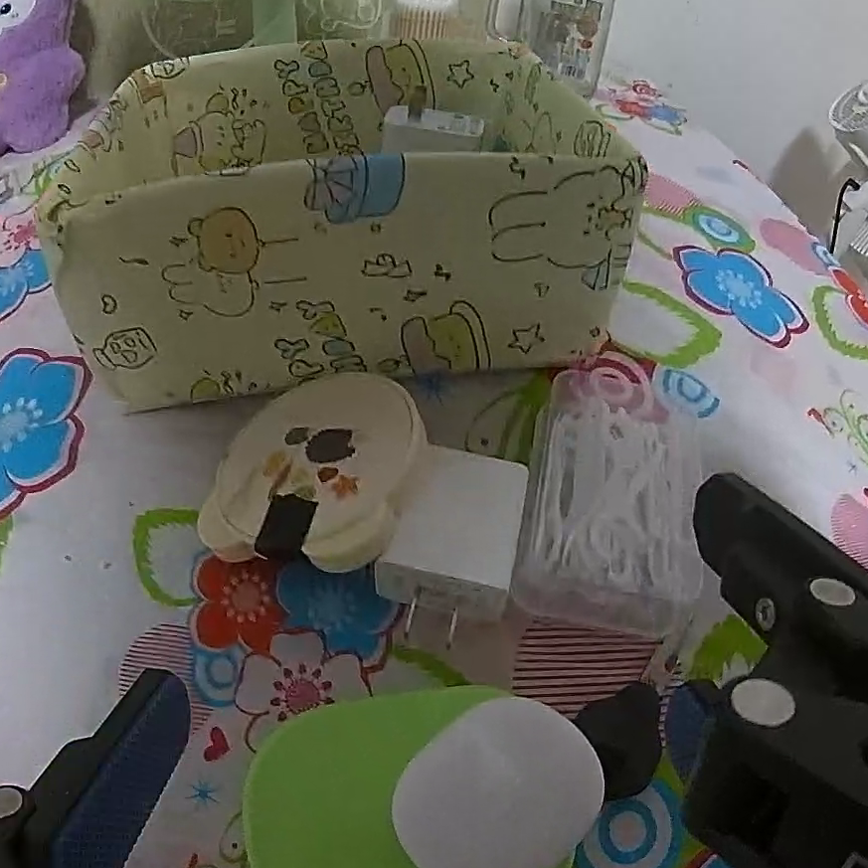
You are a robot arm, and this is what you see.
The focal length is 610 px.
- Is the white plug adapter at (461,545) skinnier than 20 millimeters? (Y/N)
- N
- Which side of the image would the white plug adapter at (461,545) move toward on its way to the cream bear-shaped case at (321,469), the left or the right?
- left
- Starting at the cream bear-shaped case at (321,469) in the picture, would you move down or up to reach the white dome at (416,814)?
- down
- how far and which way, in camera directions (left/right, up/down, forward/back), is the white dome at (416,814) from the white plug adapter at (461,545)?
- 13 millimeters left, then 63 millimeters down, then 42 millimeters back
- Looking from the white plug adapter at (461,545) in the image, is the white charger at (432,130) up or down?
- up
